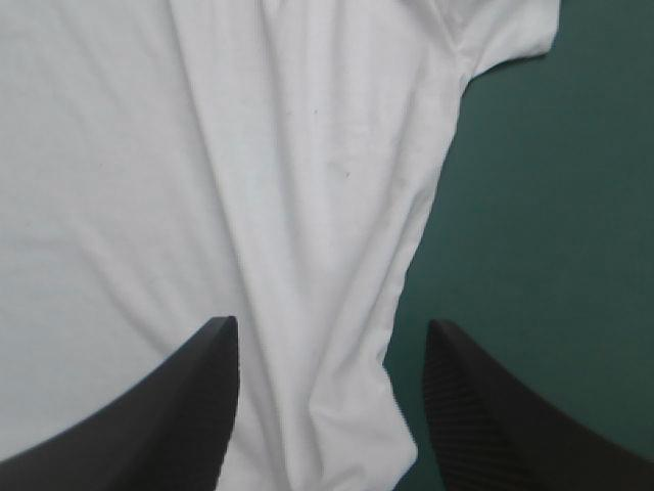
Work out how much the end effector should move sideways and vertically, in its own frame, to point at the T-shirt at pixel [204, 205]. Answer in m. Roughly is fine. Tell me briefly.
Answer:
Move the gripper 0.09m left and 0.04m down.
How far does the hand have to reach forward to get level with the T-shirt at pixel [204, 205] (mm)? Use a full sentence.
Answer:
In the gripper's forward direction, the gap from the tips to the T-shirt at pixel [204, 205] measures 234mm.
